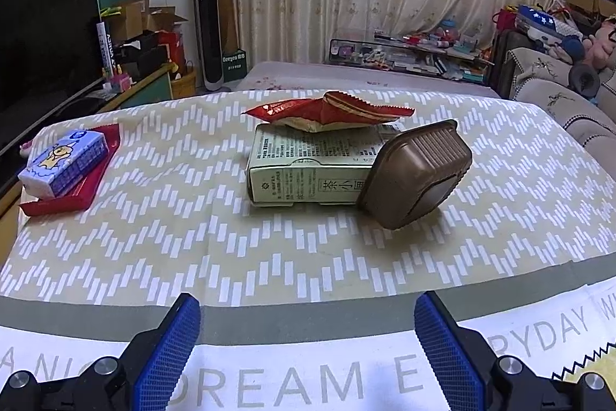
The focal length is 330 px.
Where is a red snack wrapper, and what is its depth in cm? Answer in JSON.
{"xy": [327, 111], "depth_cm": 20.0}
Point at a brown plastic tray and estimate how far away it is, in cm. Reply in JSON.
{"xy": [418, 181], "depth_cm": 16.2}
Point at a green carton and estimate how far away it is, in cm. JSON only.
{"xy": [301, 175], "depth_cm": 19.7}
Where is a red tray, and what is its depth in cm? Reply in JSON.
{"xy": [83, 186], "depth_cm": 22.8}
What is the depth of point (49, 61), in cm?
106.9
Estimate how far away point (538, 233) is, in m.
0.200
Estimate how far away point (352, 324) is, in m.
0.154
